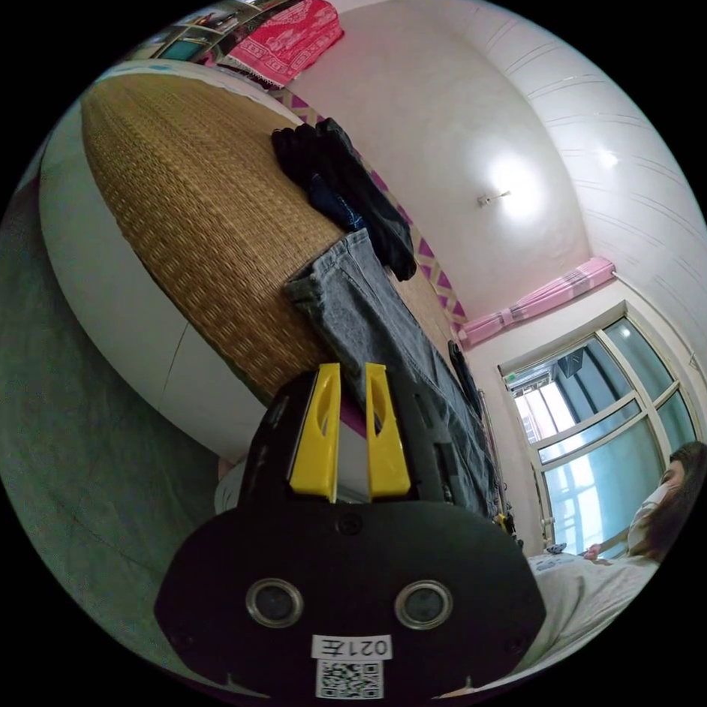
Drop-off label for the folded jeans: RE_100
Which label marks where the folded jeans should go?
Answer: RE_100
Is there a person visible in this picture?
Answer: Yes, at the right.
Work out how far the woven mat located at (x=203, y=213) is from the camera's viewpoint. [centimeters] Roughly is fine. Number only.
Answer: 14
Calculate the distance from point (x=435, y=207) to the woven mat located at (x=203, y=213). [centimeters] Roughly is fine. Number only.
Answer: 261
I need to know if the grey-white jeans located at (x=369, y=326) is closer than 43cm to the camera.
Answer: yes
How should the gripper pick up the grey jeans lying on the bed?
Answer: Pinch a thick part such as the waistband and lift slowly so the fabric doesn't slip.
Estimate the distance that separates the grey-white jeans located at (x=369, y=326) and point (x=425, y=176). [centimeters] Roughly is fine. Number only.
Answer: 250
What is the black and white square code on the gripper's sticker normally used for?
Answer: Scanning to identify the device.
